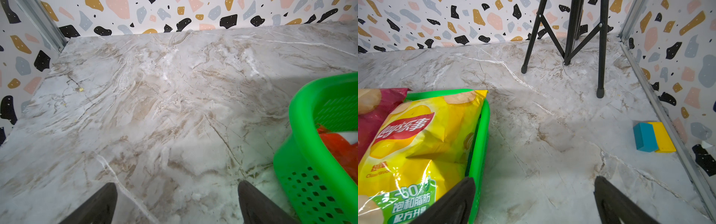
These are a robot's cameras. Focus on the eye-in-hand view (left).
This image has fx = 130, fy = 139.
In the wrist camera image, pointing straight at the basket at 309,108 requires the gripper to move up.
The camera sees the basket at 309,108 at a depth of 10.8 cm.
To bring the tool in line with the basket at 309,108, nudge it right.
